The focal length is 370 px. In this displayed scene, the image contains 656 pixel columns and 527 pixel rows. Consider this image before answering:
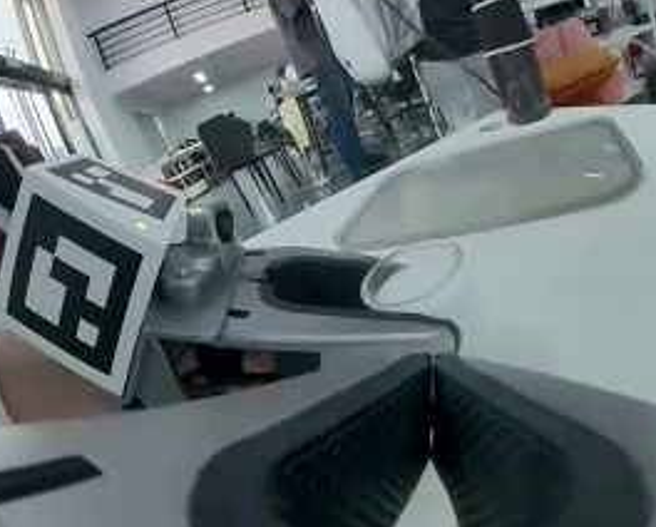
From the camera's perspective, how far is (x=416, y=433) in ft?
0.349

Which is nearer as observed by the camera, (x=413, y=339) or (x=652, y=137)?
(x=413, y=339)

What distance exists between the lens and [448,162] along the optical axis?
1.799 feet

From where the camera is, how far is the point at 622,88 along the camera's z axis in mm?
1136

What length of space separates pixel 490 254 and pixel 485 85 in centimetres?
78.0

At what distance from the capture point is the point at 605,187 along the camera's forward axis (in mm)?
279

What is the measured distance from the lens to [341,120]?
2.486 m

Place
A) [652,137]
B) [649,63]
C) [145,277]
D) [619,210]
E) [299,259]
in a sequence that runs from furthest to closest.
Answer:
1. [649,63]
2. [652,137]
3. [619,210]
4. [299,259]
5. [145,277]

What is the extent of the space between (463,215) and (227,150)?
104.33 inches

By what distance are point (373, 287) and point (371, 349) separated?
4.8cm

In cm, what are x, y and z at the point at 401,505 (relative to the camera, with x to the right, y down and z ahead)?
(1.7, 6.9, 10.1)

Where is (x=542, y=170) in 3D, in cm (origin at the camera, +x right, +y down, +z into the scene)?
(24.6, -10.2, 37.6)

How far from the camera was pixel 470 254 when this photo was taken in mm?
323

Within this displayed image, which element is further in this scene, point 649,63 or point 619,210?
point 649,63

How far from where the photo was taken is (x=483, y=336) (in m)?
0.238

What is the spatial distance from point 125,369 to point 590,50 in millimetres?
1887

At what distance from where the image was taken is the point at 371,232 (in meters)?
0.462

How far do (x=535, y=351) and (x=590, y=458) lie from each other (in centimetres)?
16.8

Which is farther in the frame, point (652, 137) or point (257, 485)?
point (652, 137)

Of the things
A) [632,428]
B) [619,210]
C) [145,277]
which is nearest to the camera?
[632,428]

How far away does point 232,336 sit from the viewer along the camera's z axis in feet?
0.501

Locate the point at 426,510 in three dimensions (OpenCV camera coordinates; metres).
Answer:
(0.040, 0.120, 0.169)

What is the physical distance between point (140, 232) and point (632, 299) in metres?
0.258
